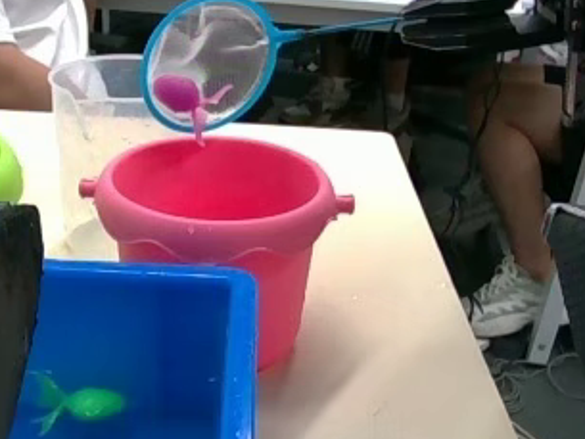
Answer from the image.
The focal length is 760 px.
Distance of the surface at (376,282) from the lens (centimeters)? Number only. 44.9
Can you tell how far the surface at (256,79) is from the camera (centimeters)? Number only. 40.2
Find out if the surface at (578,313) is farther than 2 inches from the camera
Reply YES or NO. YES
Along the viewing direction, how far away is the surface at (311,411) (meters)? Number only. 0.350
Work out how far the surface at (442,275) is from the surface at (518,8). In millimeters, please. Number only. 158
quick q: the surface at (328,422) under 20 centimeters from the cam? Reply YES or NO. NO
